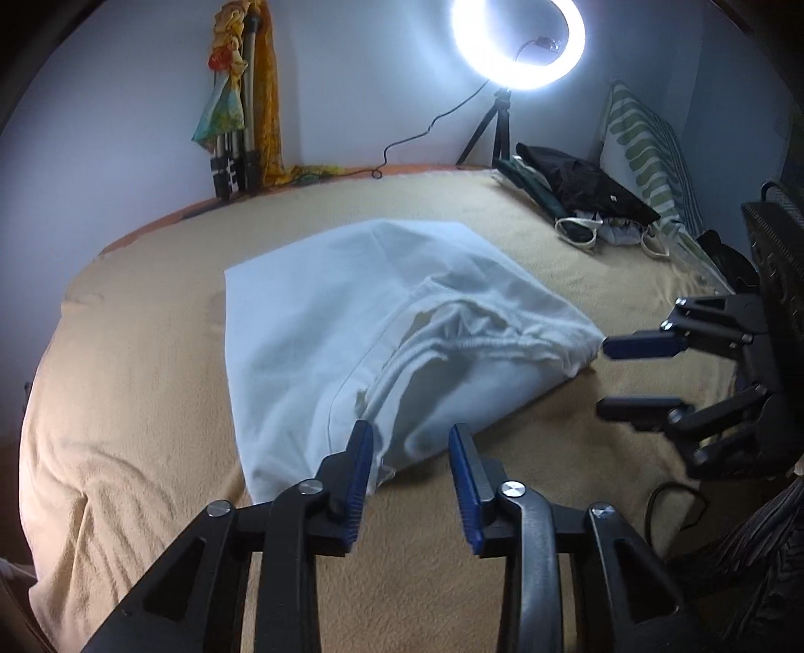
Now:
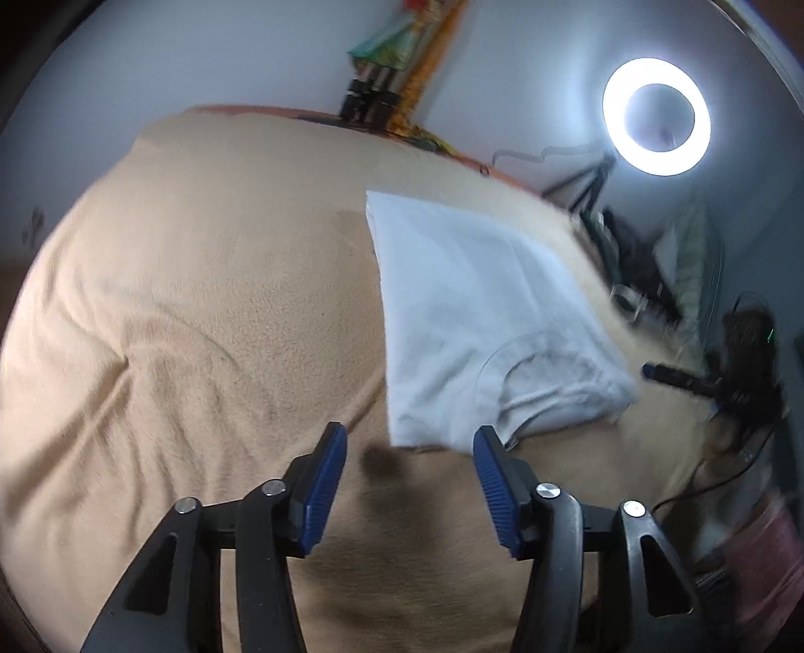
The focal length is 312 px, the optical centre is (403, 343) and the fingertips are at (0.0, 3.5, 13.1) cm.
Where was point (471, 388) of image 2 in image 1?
[323, 421]
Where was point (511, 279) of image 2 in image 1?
[374, 273]
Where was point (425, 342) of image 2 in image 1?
[268, 392]
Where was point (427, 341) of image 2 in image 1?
[270, 390]
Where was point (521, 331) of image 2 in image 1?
[383, 327]
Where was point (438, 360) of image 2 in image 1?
[285, 405]
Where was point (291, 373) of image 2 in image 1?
[179, 472]
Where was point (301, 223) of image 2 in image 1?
[178, 328]
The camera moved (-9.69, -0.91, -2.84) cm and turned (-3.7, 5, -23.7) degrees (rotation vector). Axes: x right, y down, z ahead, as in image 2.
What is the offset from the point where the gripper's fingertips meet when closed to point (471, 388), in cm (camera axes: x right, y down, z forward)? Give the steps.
Same point in image 1: (323, 421)
Lens distortion: small
Without the rotation = (323, 421) rotated by (3.7, -5, 23.7) degrees = (274, 358)
Disparity in x = 274 - 471 = -197 px
Pixels from centre = 274 - 403 = -129 px
Depth = (focal length * move right - pixels from centre * move ahead) / disparity = (312 * (-9.69) - (-129) * (-2.84)) / (-197) = (-3023.28 - 366.36) / (-197) = -3389.64 / (-197) = 17.2 cm
Right of the camera = (x - centre x) * depth / focal length = (471 - 403) * 17.2 / 312 = 3.7 cm
Down from the camera = (y - centre y) * depth / focal length = (388 - 343) * 17.2 / 312 = 2.5 cm
Offset = (right, down, depth) - fingertips = (3.7, 2.5, 17.2) - (0.0, 3.5, 13.1) = (3.7, -1.0, 4.1) cm
Between the fingers? no
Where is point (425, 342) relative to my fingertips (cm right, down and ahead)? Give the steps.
Same point in image 1: (268, 392)
Lens distortion: small
Without the rotation = (268, 392) rotated by (3.7, -5, 23.7) degrees = (231, 307)
Disparity in x = 231 - 425 = -194 px
Pixels from centre = 231 - 403 = -172 px
Depth = (focal length * move right - pixels from centre * move ahead) / disparity = (312 * (-9.69) - (-172) * (-2.84)) / (-194) = (-3023.28 - 488.48) / (-194) = -3511.76 / (-194) = 18.1 cm
Right of the camera = (x - centre x) * depth / focal length = (425 - 403) * 18.1 / 312 = 1.3 cm
Down from the camera = (y - centre y) * depth / focal length = (342 - 343) * 18.1 / 312 = -0.1 cm
Offset = (right, down, depth) - fingertips = (1.3, -0.1, 18.1) - (0.0, 3.5, 13.1) = (1.3, -3.6, 5.0) cm
Between the fingers? no
